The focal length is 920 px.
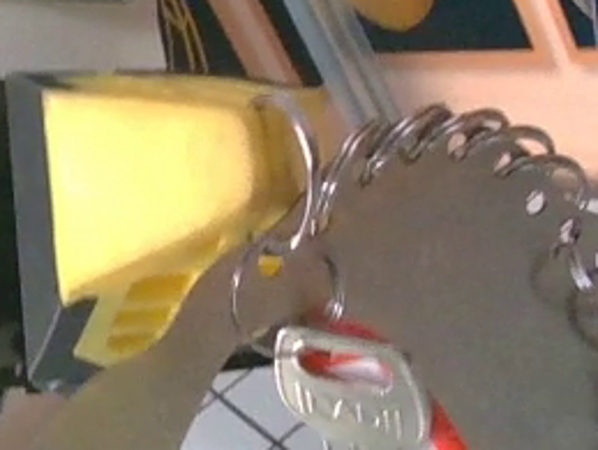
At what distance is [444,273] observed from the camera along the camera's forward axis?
14.8cm

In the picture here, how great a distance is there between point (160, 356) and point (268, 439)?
50.5 cm

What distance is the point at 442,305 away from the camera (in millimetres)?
149

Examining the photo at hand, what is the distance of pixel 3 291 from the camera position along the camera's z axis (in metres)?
0.19

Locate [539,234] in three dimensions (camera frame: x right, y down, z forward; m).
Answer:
(0.039, 0.001, 0.154)

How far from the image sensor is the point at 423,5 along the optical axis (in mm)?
774

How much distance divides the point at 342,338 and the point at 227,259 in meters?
0.02

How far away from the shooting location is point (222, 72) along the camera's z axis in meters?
0.85

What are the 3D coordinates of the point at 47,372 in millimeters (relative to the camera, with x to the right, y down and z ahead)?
(-44, 26, 158)

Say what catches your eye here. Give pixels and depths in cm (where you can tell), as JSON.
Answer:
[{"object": "keyring", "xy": [587, 285]}, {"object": "key", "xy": [349, 411], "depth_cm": 14.6}]

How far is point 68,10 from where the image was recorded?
202 mm

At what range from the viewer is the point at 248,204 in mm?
130

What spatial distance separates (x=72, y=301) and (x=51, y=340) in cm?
1.4

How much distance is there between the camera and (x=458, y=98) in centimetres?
81.6

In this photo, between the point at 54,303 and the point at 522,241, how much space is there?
7.7 centimetres
